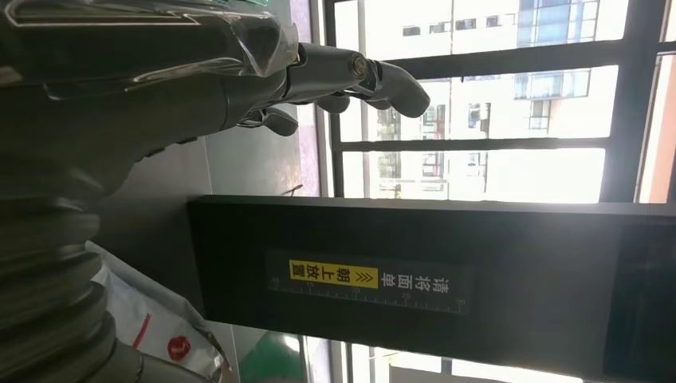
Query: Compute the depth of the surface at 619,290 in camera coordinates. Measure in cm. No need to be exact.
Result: 25 centimetres
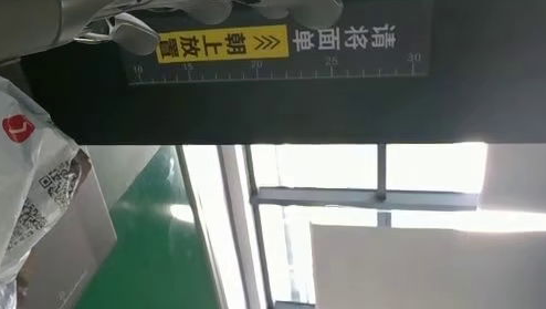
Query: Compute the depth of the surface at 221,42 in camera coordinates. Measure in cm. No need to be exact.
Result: 30 centimetres
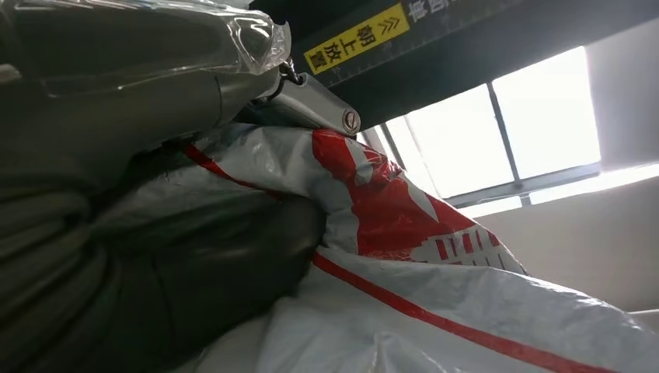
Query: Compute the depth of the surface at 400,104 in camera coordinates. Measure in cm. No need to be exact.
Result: 29 centimetres
